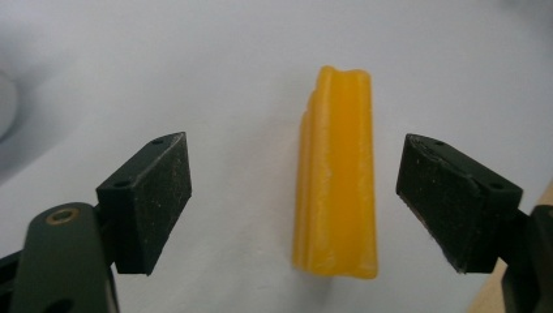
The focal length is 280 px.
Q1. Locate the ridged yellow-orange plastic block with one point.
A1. (338, 176)

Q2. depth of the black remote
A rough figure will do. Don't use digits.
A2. not in frame

